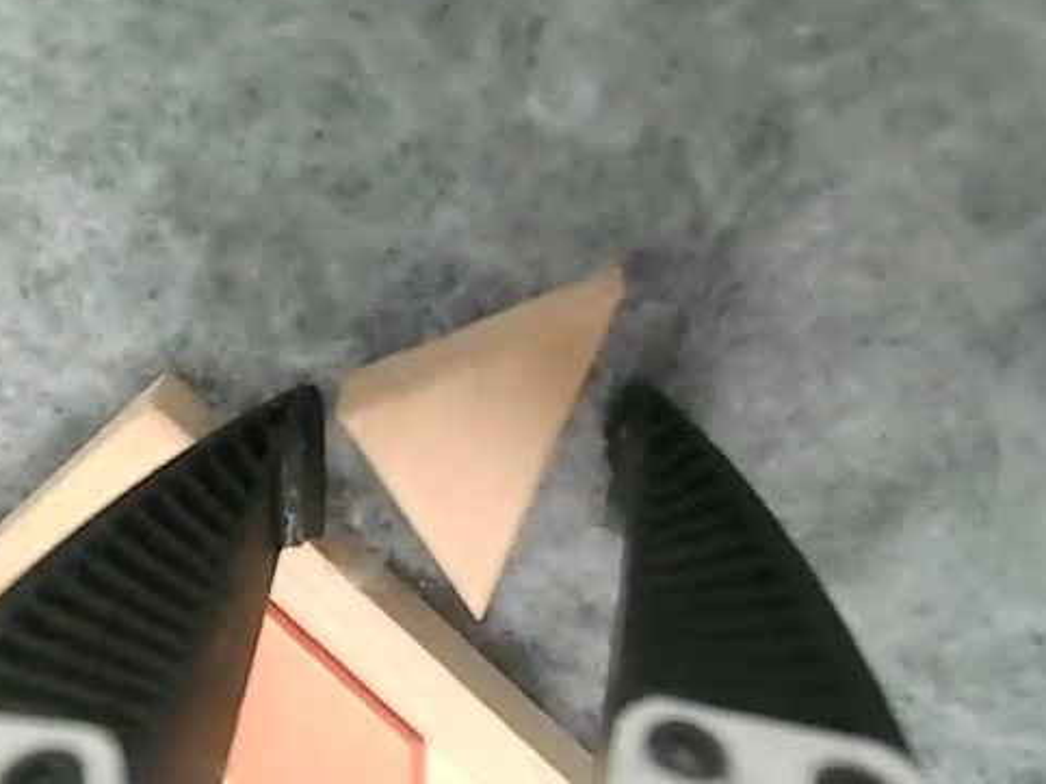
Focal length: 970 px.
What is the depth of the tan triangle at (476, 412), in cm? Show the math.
Actual size ≈ 2.4 cm
Opposite edges: (368, 365), (555, 446)
Size in the image = √((555 − 368)² + (446 − 365)²) = 204 px
Distance = focal length × actual size ÷ size in the image = 970 × 2.4 ÷ 204 = 11.4 cm
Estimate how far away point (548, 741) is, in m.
0.132
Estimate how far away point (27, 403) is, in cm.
12.8
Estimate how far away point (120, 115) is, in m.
0.112
